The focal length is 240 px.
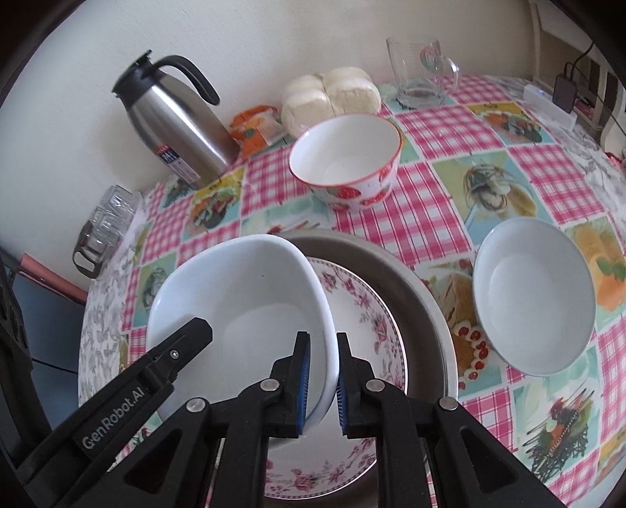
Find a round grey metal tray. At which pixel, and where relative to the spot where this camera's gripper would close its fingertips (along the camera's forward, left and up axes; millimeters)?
[411,281], offset (14, -58, 33)

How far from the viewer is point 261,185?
317 mm

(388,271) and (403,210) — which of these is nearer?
(388,271)

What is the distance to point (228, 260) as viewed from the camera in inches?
5.35

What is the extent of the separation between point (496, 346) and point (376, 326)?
0.269ft

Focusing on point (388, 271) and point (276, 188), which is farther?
point (276, 188)

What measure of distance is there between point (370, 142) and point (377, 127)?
0.021 metres

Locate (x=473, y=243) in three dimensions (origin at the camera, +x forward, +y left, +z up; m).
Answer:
(0.189, -0.145, 0.030)

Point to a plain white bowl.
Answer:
(532, 297)

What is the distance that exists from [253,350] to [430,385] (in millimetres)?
116

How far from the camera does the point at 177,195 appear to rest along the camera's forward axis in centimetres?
42.2

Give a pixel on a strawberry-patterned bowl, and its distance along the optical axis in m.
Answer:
(348, 156), 0.262 m

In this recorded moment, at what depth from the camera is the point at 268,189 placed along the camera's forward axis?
1.010 feet

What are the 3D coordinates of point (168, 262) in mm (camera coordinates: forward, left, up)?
(338, 242, 22)

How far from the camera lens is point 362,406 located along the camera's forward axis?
7.1cm

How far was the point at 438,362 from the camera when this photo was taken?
119 mm

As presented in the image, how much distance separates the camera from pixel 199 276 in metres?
0.136

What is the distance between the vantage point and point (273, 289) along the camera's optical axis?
0.148 metres

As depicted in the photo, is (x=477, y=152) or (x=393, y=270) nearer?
(x=393, y=270)

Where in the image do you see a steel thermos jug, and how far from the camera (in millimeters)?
(176, 113), 263 millimeters

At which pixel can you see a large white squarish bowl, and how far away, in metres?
(243,297), 0.157 metres

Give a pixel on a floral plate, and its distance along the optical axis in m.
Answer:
(364,313), 0.163 m

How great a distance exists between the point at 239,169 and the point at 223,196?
60 mm
